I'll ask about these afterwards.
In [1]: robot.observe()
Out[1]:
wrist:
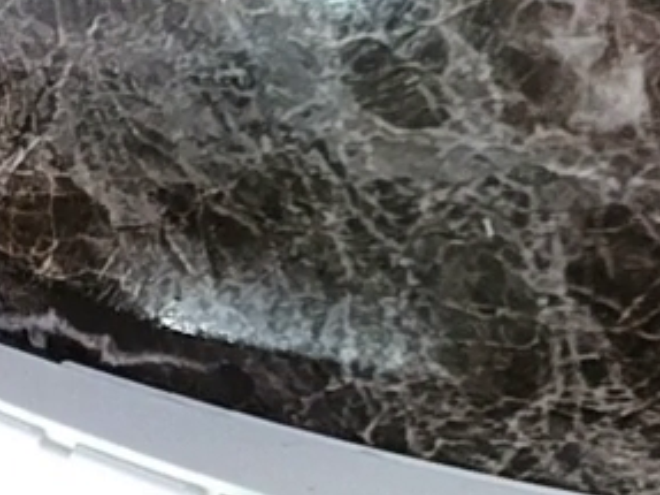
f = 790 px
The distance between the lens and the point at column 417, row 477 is 98 mm.
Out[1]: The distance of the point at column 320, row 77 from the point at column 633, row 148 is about 42 mm.
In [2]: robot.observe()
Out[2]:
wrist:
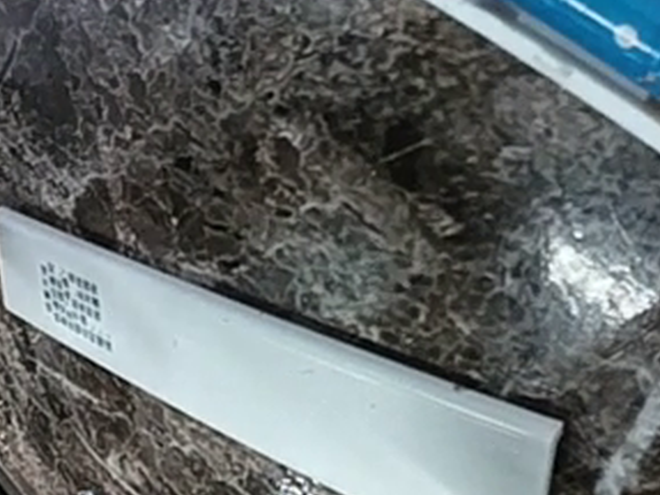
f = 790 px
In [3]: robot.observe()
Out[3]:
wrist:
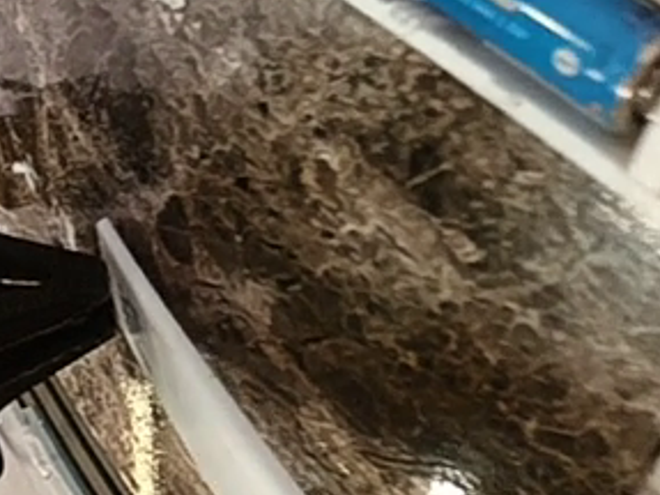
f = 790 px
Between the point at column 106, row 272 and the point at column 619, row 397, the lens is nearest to the point at column 619, row 397.
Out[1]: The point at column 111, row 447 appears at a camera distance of 102 mm.
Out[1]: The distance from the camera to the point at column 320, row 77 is 105 mm.
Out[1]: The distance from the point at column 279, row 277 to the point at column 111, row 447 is 34 mm.
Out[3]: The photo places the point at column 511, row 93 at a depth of 64 mm.
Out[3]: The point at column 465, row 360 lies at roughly 110 mm from the camera.
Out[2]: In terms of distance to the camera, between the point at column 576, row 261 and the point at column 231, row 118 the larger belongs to the point at column 231, row 118.
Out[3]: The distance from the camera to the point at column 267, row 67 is 130 mm.
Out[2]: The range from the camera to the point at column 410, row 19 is 104 mm.
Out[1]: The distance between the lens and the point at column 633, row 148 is 89 mm.
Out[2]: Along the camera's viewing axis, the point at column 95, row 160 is 161 mm out.
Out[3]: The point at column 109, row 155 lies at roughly 195 mm from the camera.
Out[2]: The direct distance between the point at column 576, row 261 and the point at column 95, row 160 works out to 106 mm.
